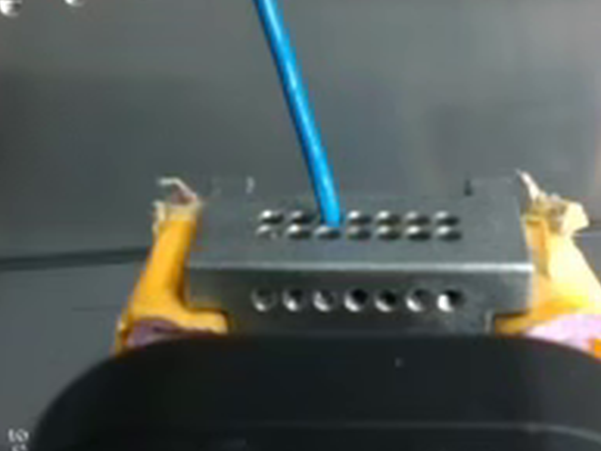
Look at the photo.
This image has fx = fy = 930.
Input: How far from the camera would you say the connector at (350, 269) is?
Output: Approx. 116 millimeters.
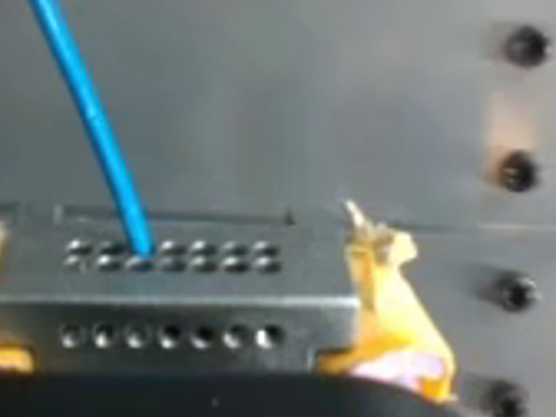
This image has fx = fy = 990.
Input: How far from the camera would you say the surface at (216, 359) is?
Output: Approx. 120 millimeters.
